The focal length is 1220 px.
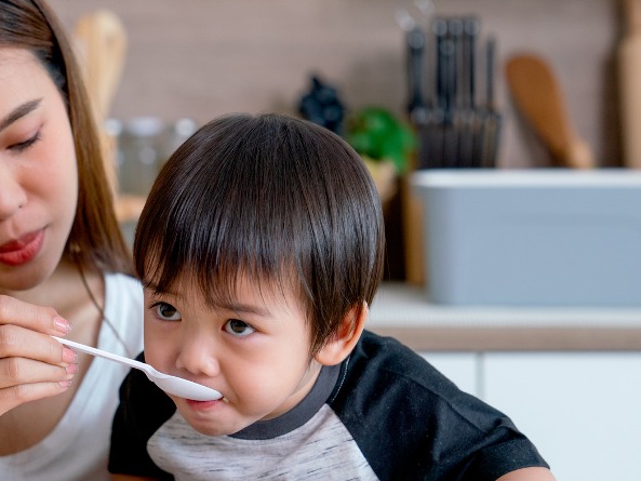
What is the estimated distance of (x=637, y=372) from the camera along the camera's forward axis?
1.90 m

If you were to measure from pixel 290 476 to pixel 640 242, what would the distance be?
1.11 m

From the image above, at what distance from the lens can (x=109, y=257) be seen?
4.53ft

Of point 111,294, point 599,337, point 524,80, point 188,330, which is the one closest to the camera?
point 188,330

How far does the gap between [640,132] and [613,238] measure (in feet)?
1.43

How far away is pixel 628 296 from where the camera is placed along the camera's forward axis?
206cm

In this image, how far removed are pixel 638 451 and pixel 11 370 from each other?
4.17 ft

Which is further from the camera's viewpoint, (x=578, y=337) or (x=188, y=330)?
(x=578, y=337)

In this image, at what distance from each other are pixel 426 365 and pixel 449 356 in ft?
2.48

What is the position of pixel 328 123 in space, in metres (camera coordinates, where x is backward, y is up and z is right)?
(-2.32, 0.22, 0.01)

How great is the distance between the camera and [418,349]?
6.19 ft

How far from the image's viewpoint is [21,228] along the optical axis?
1146mm

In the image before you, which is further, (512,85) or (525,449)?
(512,85)

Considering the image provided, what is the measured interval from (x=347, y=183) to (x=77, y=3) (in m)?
1.56

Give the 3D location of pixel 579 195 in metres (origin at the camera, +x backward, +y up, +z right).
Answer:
(-2.04, 0.07, 0.42)

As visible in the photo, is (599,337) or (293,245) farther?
(599,337)

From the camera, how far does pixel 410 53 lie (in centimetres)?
235

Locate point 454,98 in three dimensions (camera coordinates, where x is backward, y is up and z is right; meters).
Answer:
(-2.36, 0.27, 0.26)

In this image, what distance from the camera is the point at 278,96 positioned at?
248 centimetres

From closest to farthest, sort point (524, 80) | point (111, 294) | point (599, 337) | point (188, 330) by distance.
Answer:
point (188, 330) < point (111, 294) < point (599, 337) < point (524, 80)

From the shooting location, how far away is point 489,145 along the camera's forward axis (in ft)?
7.86

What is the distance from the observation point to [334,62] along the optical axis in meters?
2.47

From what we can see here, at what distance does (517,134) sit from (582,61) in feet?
0.63
